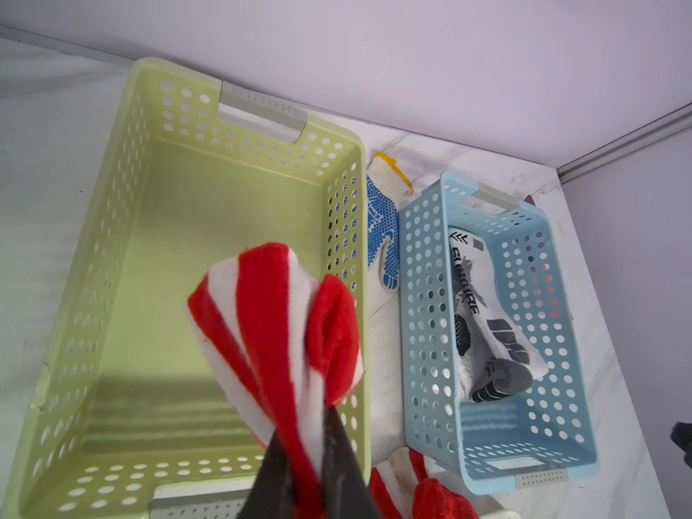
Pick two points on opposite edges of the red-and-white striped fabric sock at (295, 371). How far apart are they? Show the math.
True span ≈ 4.2 cm
Opposite edges: (236, 409), (358, 333)
Apparent span = √((358 - 236)² + (409 - 333)²) = 144 px
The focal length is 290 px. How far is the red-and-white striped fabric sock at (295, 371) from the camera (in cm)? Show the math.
Distance from the camera = focal length × true span / apparent span = 290 × 4.2 / 144 = 8.5 cm
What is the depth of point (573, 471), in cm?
29.8
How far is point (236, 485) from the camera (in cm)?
19.4
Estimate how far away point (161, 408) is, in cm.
23.9
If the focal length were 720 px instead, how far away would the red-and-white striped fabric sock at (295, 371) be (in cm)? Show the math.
Distance from the camera = focal length × true span / apparent span = 720 × 4.2 / 144 = 21.0 cm
